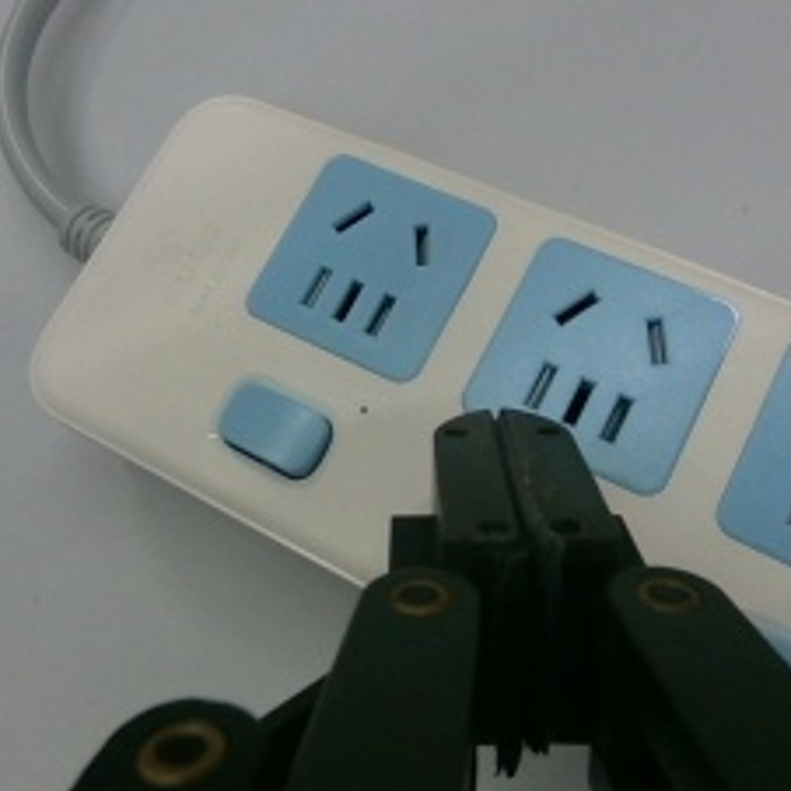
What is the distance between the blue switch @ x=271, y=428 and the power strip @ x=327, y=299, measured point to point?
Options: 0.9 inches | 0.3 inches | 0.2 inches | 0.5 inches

0.9 inches

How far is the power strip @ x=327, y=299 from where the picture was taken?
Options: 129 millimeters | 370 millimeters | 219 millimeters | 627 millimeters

129 millimeters

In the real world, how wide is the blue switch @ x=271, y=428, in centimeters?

1.2 centimeters

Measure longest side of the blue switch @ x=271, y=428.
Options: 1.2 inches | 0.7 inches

0.7 inches

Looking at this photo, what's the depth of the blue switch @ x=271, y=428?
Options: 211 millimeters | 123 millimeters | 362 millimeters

123 millimeters

